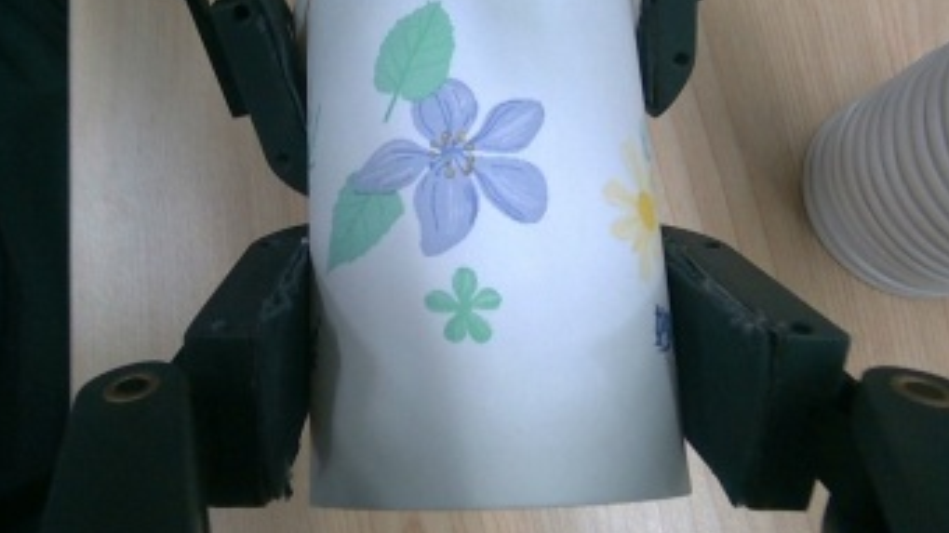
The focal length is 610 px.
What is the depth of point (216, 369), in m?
0.07
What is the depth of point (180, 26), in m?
0.22
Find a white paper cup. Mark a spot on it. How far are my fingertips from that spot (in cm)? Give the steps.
Where the fingertips would meet: pixel (476, 269), depth ≈ 11.2 cm
White paper cup: pixel (492, 406), depth ≈ 6.5 cm
Ahead = object depth − fingertip depth = 6.5 − 11.2 = -4.7 cm
Right of the fingertips ≈ -0.2 cm
Down from the fingertips ≈ 1.2 cm
Straight-line distance = √(ahead² + right² + down²) = √((-4.7)² + (-0.2)² + 1.2²) = 4.9 cm
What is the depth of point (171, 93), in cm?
21.4
